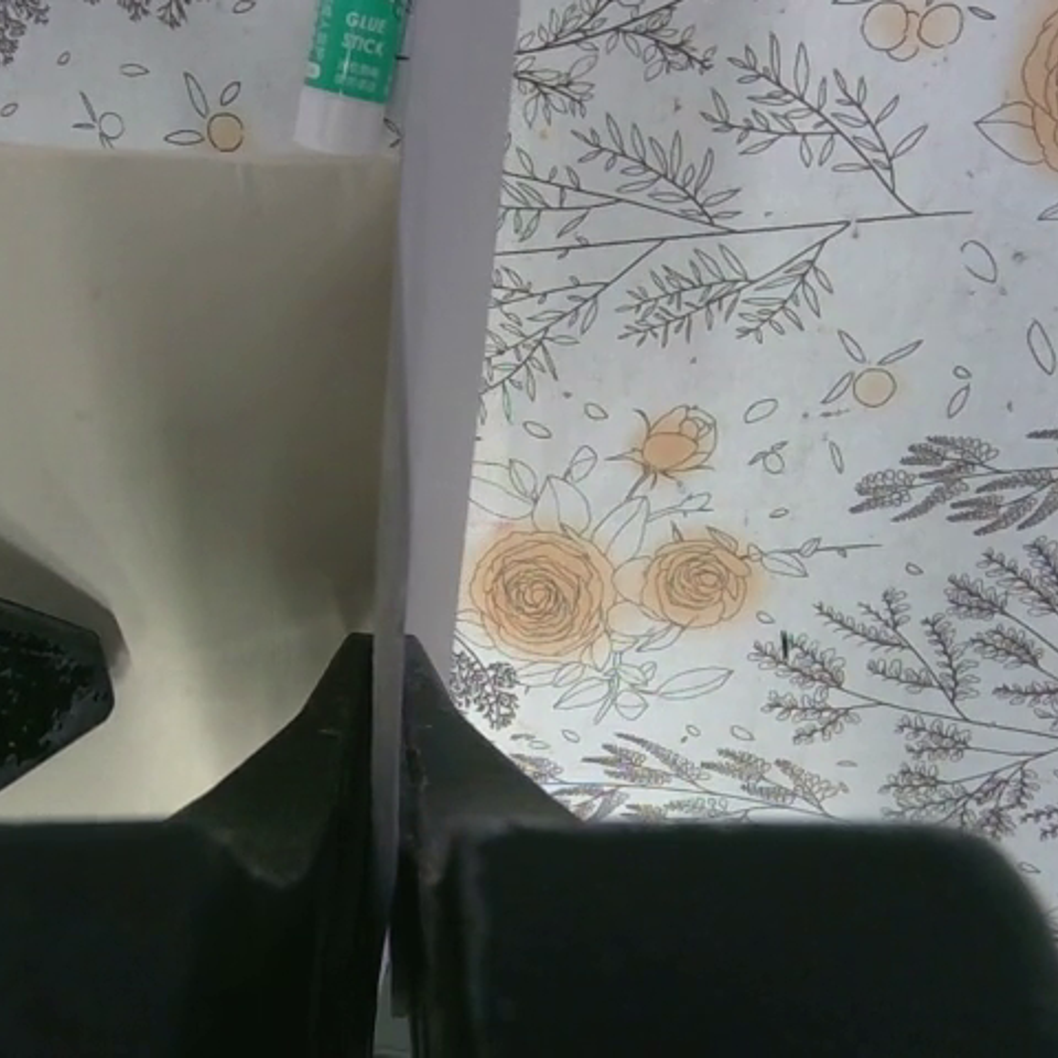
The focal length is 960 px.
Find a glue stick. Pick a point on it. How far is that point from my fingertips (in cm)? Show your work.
Where the fingertips would meet: at (383, 657), depth: about 14.9 cm
Glue stick: at (336, 109), depth: about 22.2 cm
Ahead = object depth - fingertip depth = 22.2 - 14.9 = 7.3 cm
Right of the fingertips: about -1.1 cm
Down from the fingertips: about -11.9 cm
Distance = sqrt(ahead^2 + right^2 + down^2) = sqrt(7.3^2 + (-1.1)^2 + (-11.9)^2) = 14.0 cm
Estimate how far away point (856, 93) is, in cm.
20.3
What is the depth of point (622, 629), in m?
0.26
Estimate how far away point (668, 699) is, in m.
0.27
